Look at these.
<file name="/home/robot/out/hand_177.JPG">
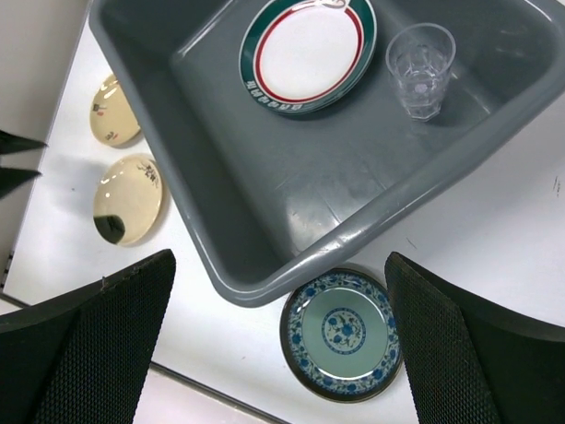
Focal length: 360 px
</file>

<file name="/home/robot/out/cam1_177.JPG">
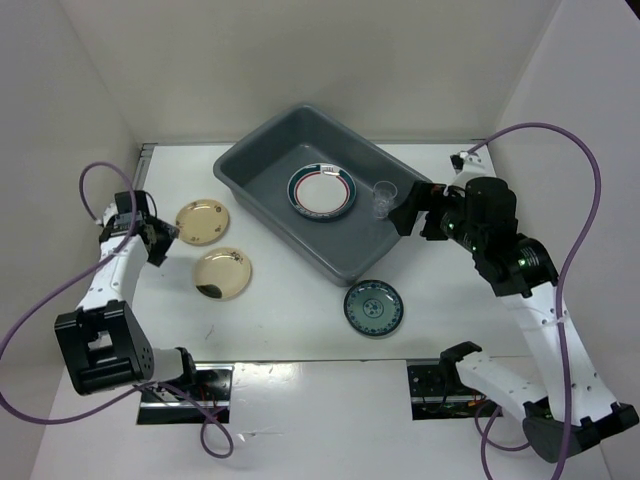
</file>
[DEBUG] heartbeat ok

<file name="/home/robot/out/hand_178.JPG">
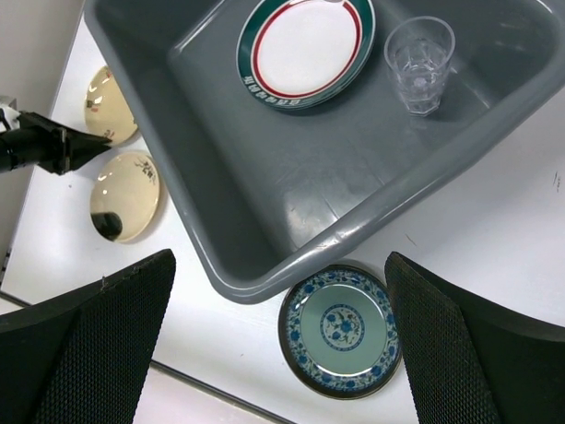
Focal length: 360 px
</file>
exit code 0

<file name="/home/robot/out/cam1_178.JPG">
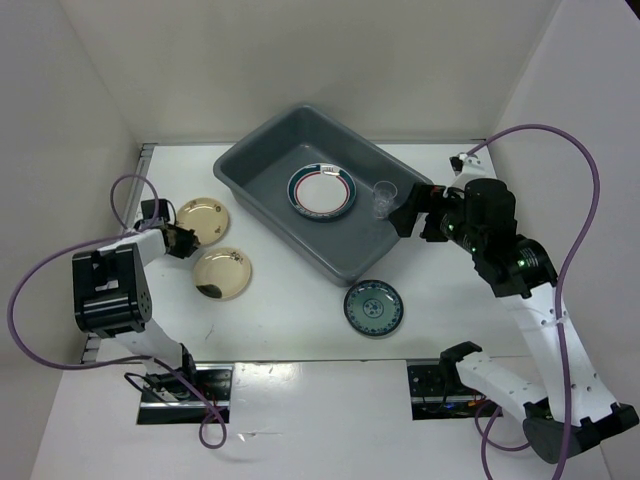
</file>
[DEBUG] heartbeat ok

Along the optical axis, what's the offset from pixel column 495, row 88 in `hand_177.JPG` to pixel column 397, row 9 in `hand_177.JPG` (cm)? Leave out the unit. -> 7.6
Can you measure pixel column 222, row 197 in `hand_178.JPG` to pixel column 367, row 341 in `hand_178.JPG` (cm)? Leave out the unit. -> 24.2
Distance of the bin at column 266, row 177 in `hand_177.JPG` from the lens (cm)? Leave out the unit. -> 51.0
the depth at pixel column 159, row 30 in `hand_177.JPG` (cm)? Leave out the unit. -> 59.3
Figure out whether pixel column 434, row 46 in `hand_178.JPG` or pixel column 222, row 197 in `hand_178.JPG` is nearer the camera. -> pixel column 434, row 46 in `hand_178.JPG`
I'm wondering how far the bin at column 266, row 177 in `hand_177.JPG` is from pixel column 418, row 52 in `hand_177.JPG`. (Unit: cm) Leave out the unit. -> 24.6
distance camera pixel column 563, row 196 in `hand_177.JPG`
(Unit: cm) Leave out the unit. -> 36.4
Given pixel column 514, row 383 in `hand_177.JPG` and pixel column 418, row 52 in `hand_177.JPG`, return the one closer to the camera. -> pixel column 514, row 383 in `hand_177.JPG`
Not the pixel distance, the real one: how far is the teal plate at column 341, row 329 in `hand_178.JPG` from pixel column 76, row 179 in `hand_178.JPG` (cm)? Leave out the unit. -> 55.3
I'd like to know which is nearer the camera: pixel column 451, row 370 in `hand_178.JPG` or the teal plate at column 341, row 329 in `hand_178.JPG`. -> pixel column 451, row 370 in `hand_178.JPG`
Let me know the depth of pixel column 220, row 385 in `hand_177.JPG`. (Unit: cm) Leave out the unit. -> 48.5
